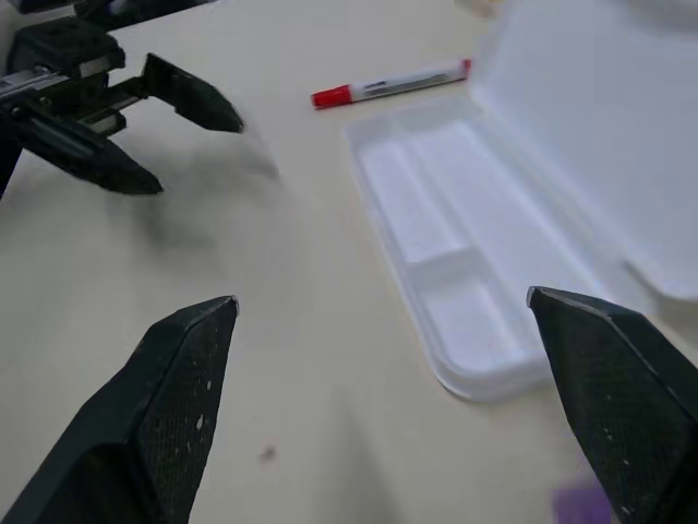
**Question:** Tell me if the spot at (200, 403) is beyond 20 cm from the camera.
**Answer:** no

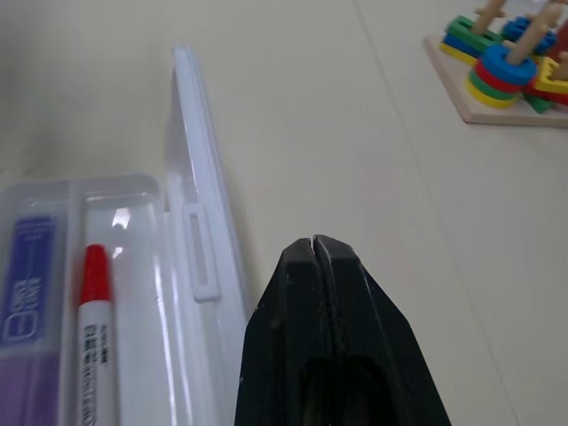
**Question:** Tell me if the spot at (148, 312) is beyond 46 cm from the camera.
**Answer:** no

